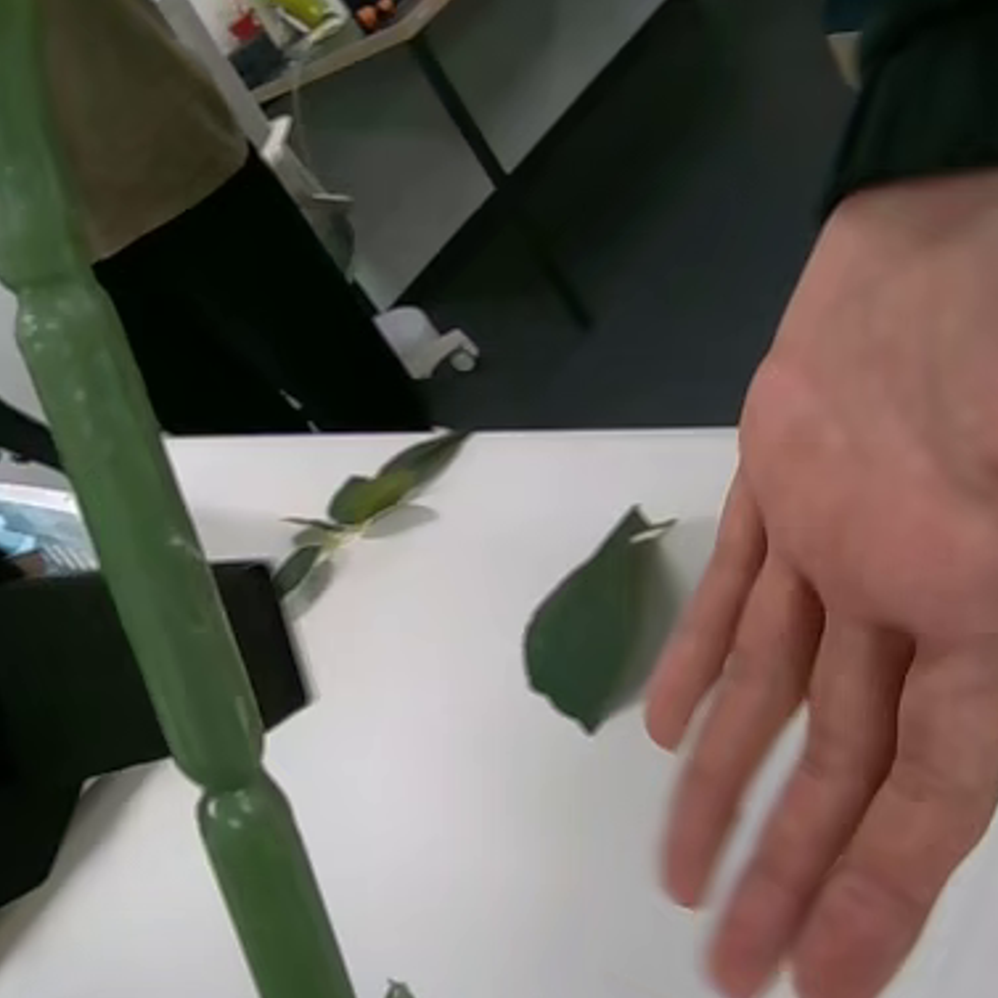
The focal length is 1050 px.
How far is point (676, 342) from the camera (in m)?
1.941
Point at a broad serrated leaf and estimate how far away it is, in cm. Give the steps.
Location: (583, 644)
Edges: (546, 696), (660, 560)
Size in pixels = sqrt((660 - 546)**2 + (696 - 560)**2) = 177 px
True size ~ 8.2 cm
Distance from the camera = focal length * true size / size in pixels = 1050 * 8.2 / 177 = 48.6 cm
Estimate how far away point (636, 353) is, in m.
1.991
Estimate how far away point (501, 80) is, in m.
2.919
